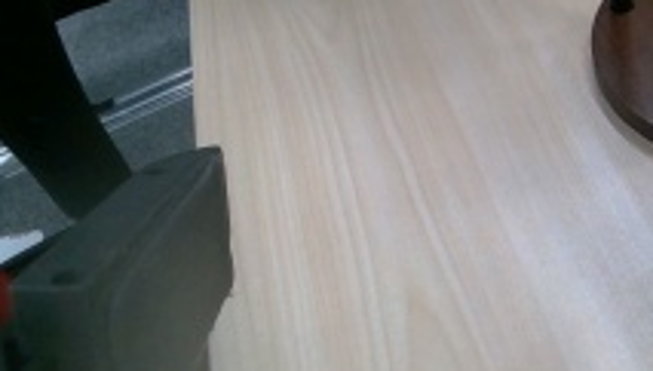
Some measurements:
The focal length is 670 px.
Depth estimate for pixel (185, 130), please. Give it in m. A rough figure will do. Leave out the unit.
1.32

the camera and pixel (516, 289) less than 0.4 m apart?
Yep

Compute the depth of pixel (59, 102) in camera coordinates. Give it in m. A rough figure will do. Leave out the unit.
0.46

